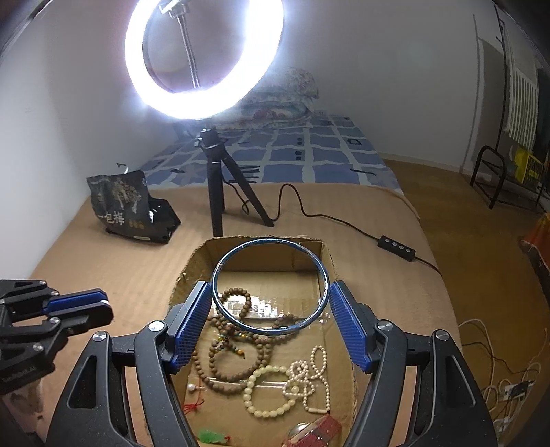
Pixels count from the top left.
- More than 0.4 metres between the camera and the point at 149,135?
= yes
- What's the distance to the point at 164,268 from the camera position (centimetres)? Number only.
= 32.5
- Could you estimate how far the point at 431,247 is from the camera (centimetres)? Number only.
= 72.7
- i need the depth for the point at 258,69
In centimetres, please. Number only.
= 18.2
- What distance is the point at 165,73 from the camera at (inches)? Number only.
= 8.5
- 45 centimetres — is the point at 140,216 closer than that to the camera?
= yes
